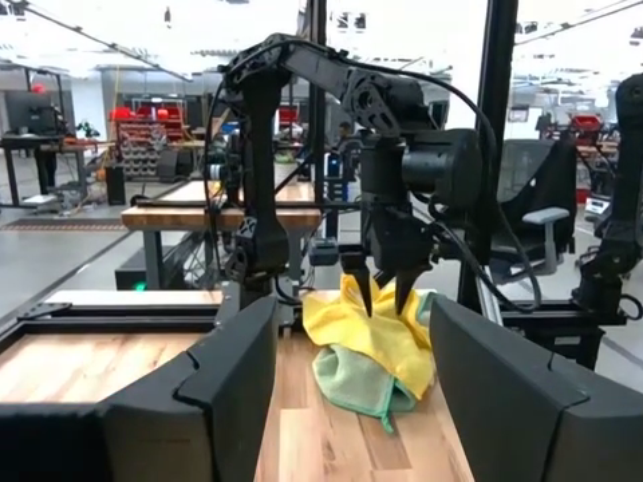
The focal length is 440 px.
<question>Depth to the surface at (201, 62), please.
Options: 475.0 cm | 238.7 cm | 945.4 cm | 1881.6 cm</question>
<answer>475.0 cm</answer>
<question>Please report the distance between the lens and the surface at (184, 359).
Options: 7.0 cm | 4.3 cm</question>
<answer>7.0 cm</answer>
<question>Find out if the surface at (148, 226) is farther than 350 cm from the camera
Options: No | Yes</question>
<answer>No</answer>
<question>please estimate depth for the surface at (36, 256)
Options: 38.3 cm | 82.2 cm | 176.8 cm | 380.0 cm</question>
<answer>380.0 cm</answer>
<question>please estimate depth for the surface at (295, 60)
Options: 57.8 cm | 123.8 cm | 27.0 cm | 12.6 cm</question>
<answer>57.8 cm</answer>
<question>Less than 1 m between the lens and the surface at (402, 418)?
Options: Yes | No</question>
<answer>Yes</answer>
